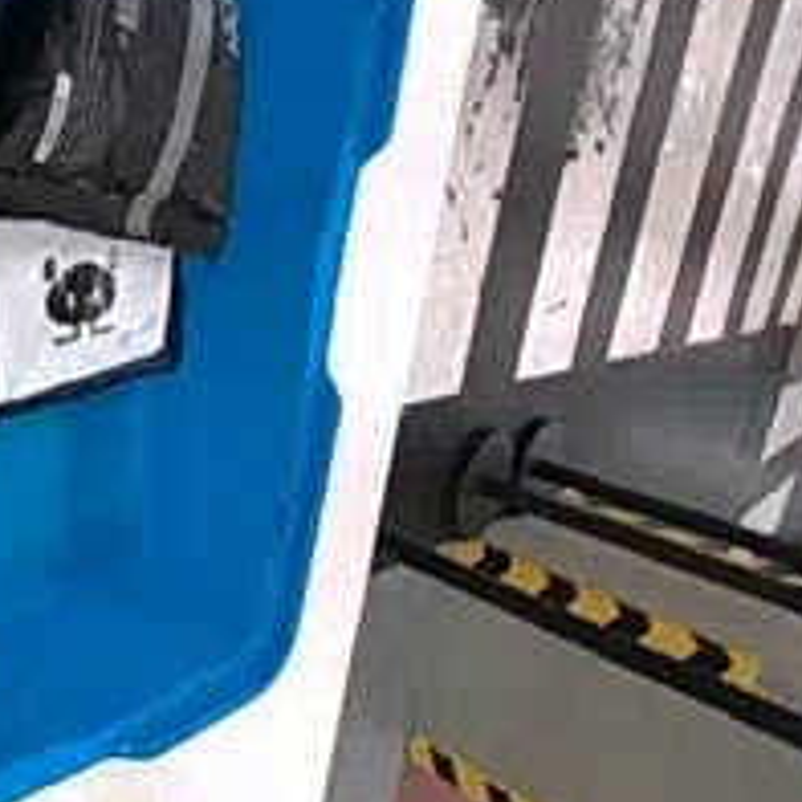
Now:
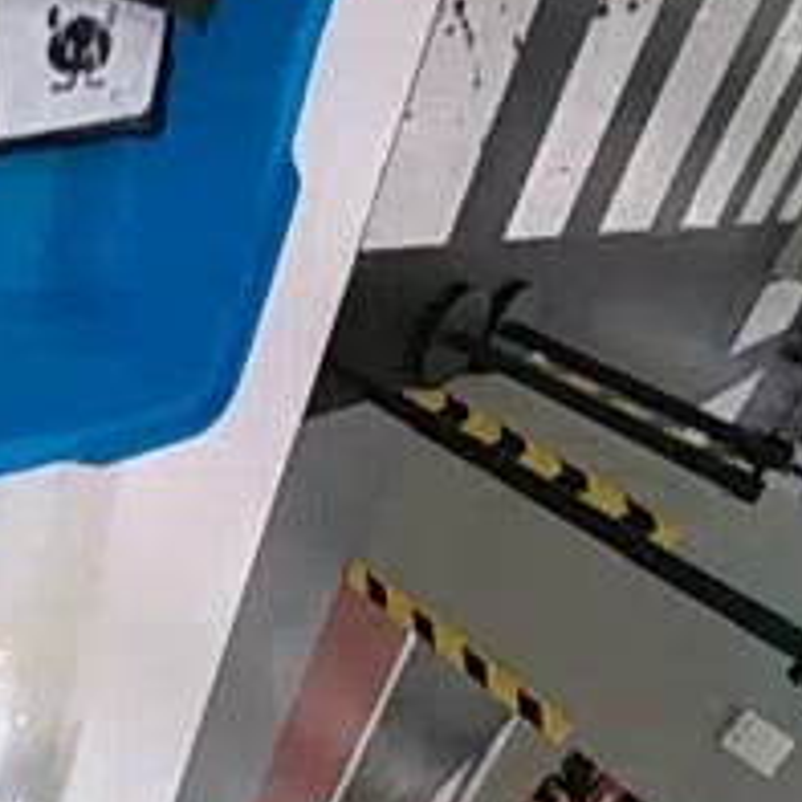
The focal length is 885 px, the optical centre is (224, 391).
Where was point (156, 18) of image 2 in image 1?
[162, 255]
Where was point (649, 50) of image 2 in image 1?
[623, 186]
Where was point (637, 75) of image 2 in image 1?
[616, 210]
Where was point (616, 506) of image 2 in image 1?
[682, 646]
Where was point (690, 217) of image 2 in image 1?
[693, 334]
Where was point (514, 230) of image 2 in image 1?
[525, 369]
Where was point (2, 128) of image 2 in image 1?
[1, 392]
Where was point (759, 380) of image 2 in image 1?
[793, 484]
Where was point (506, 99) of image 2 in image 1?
[495, 247]
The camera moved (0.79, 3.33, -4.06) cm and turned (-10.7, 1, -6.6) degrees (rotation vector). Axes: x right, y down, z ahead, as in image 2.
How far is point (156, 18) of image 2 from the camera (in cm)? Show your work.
Match in image 1: (162, 255)
Lens distortion: small
Corrected for the turn = (162, 255) rotated by (10.7, -1, 6.6) degrees = (170, 71)
Parallax in y = 71 - 18 = 53 px
Pixels from centre = 71 - 391 = -320 px
Depth = (focal length * move down - pixels from centre * move ahead) / parallax = (885 * 3.33 - (-320) * (-4.06)) / 53 = (2947.05 - 1299.2) / 53 = 1647.85 / 53 = 31.1 cm
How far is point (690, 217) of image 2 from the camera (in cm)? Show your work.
Match in image 1: (693, 334)
Lens distortion: small
Corrected for the turn = (693, 334) rotated by (10.7, -1, 6.6) degrees = (697, 221)
Parallax in x = 697 - 690 = 7 px, too small to triangulate
Depth ≈ 375.5 cm
